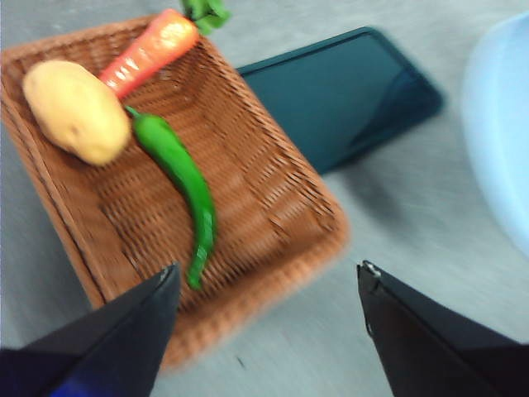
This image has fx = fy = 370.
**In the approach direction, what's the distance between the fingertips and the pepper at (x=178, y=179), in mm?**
200 mm

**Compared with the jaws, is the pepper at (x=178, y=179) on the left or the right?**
left

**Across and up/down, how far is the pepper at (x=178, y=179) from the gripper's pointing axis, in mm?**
left 81 mm / down 27 mm

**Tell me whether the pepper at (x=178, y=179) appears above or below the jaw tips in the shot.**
above

